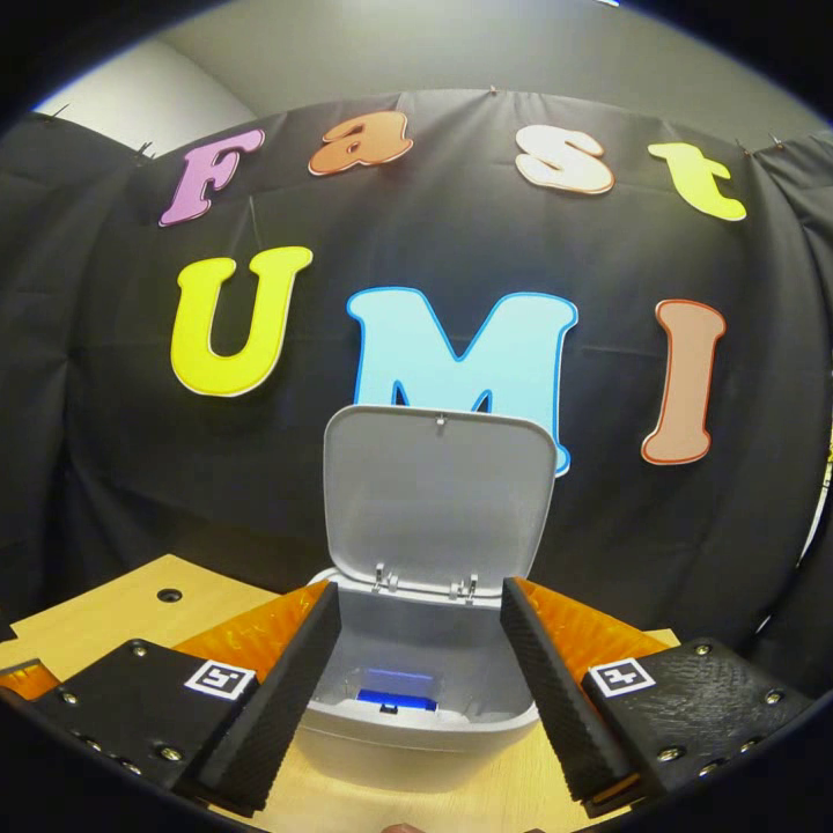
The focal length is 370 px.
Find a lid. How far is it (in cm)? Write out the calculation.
Location: (440, 476)
Edges: (325, 491), (547, 511)
Size in the image = √((547 - 325)² + (511 - 491)²) = 223 px
True size ≈ 19.2 cm
Depth = focal length · true size / size in the image = 370 · 19.2 / 223 = 31.9 cm
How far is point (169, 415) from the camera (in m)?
0.612
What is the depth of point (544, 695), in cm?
7.7
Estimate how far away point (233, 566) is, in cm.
65.9
